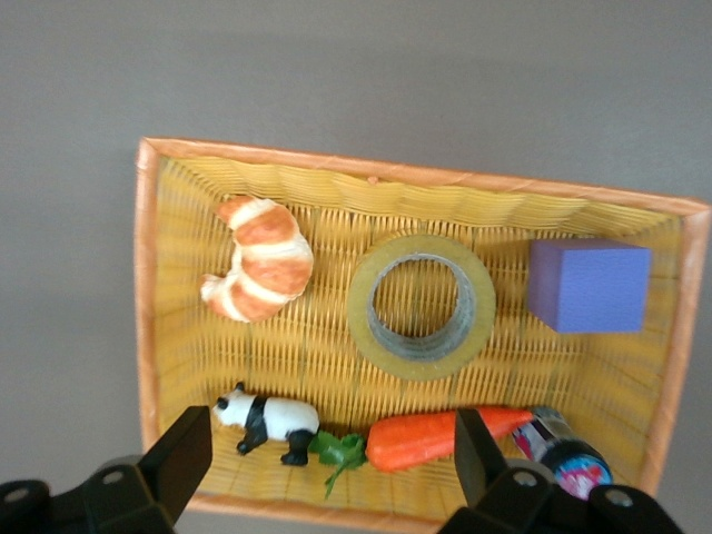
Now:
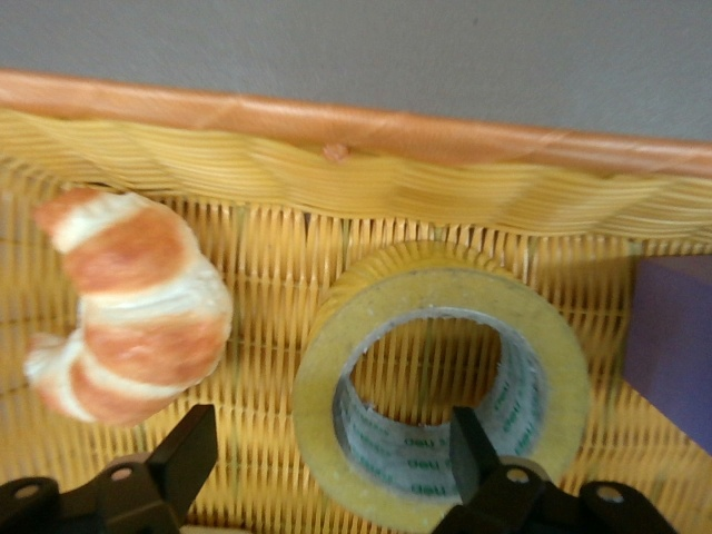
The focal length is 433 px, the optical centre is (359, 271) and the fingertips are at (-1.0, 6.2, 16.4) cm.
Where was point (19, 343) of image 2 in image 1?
[195, 279]
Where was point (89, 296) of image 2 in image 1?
[251, 246]
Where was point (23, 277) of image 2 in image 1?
[199, 243]
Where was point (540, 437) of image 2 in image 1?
[471, 324]
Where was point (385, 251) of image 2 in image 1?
[394, 234]
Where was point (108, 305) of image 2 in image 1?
[260, 250]
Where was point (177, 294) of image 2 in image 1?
[291, 247]
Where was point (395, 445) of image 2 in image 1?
[398, 342]
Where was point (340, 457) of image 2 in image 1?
[370, 334]
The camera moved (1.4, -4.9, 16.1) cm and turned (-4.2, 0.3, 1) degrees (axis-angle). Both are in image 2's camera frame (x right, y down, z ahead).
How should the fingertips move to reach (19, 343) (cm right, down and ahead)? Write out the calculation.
In image 1: (195, 279)
Lens distortion: small
Corrected for the turn = (195, 279) rotated by (4.2, -0.3, -1) degrees = (192, 250)
Shift in x = 192 - 19 = 173 px
Pixels from centre = 192 - 359 = -167 px
Depth = (focal length · move right - pixels from centre · move ahead) / shift = (433 · 1.4 - (-167) · 16.1) / 173 = (606.2 - (-2688.7)) / 173 = 3294.9 / 173 = 19.0 cm
Right of the camera ≈ -15.1 cm
Down from the camera ≈ 3.2 cm
From the fingertips = (right, down, depth) - fingertips = (-15.1, 3.2, 19.0) - (-1.0, 6.2, 16.4) = (-14.1, -3.0, 2.6) cm
Between the fingers? no
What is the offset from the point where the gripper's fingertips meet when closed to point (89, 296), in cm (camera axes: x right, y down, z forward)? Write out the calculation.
In image 1: (251, 246)
Lens distortion: small
Corrected for the turn = (251, 246) rotated by (4.2, -0.3, -1) degrees = (247, 216)
Shift in x = 247 - 89 = 158 px
Pixels from centre = 247 - 359 = -112 px
Depth = (focal length · move right - pixels from centre · move ahead) / shift = (433 · 1.4 - (-112) · 16.1) / 158 = (606.2 - (-1803.2)) / 158 = 2409.4 / 158 = 15.2 cm
Right of the camera ≈ -9.6 cm
Down from the camera ≈ 0.9 cm
From the fingertips = (right, down, depth) - fingertips = (-9.6, 0.9, 15.2) - (-1.0, 6.2, 16.4) = (-8.6, -5.3, -1.2) cm
Between the fingers? no
